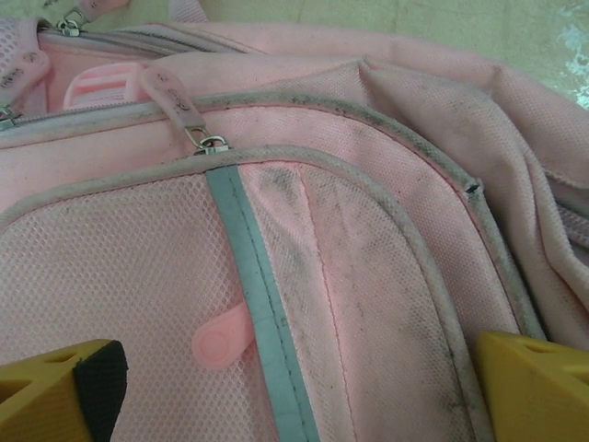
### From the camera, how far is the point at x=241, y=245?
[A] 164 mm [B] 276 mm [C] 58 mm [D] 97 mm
D

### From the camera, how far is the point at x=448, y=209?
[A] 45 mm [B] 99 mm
B

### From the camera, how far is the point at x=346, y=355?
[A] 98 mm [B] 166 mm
A

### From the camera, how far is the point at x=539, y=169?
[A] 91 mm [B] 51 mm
A

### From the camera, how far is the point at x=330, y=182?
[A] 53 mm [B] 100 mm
B

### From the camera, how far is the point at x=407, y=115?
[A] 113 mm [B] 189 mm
A

